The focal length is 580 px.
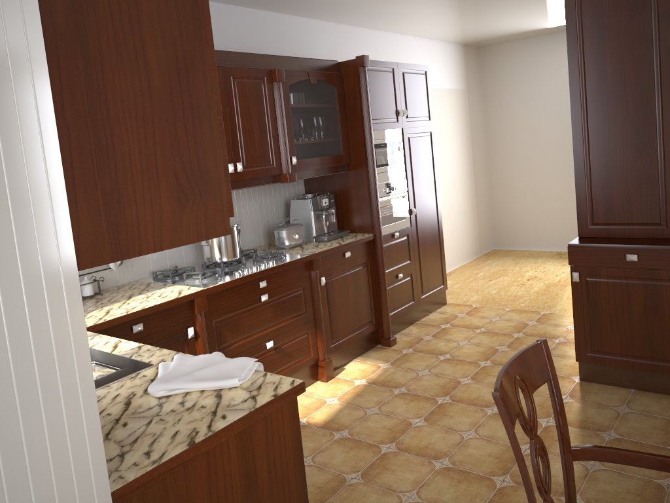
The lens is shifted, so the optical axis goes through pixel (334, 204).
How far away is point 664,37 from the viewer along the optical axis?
113 inches

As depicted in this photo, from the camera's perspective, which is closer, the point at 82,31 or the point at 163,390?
the point at 82,31

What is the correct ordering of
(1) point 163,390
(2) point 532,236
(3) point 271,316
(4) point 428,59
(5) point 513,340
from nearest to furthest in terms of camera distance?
(1) point 163,390 < (3) point 271,316 < (5) point 513,340 < (4) point 428,59 < (2) point 532,236

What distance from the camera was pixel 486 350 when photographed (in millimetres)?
3853

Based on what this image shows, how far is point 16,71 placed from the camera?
3.02 feet

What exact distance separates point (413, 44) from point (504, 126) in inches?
71.6

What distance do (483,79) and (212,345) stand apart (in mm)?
5188

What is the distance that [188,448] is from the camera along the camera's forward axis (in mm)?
1290

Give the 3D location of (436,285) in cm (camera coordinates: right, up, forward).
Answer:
(85, -67, 481)

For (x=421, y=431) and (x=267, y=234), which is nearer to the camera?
(x=421, y=431)

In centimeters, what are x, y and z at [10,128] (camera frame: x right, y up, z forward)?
(-50, 12, 89)

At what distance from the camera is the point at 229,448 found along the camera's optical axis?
4.56 ft

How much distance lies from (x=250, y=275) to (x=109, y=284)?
2.53 feet

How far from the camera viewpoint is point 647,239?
3.03 meters

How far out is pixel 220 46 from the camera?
12.4ft

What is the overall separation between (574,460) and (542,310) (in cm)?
342

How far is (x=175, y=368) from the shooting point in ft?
5.59

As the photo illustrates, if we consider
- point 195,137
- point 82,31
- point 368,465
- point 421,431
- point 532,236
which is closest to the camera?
point 82,31

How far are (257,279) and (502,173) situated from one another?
4581 mm

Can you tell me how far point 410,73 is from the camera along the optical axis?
4538 mm

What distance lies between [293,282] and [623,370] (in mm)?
1872

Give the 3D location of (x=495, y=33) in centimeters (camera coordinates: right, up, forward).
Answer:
(168, 180, 607)

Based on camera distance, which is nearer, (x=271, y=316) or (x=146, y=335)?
(x=146, y=335)
